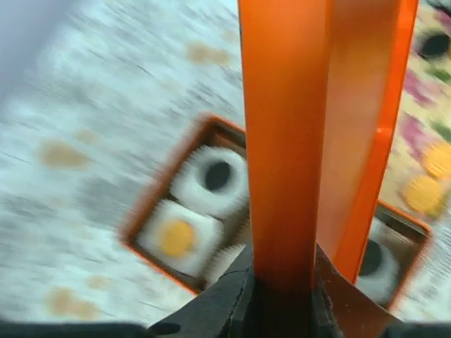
(1) In a list sorted by decreasing x-coordinate, would an object exactly at the image centre come after or before the golden cookie at (x=442, y=157)?
Options: before | after
Solution: after
(2) Measuring each object's horizontal distance from the right edge of the image, which is farther, the golden cookie at (x=442, y=157) or the orange cookie at (x=177, y=240)?
Options: the orange cookie | the golden cookie
Solution: the orange cookie
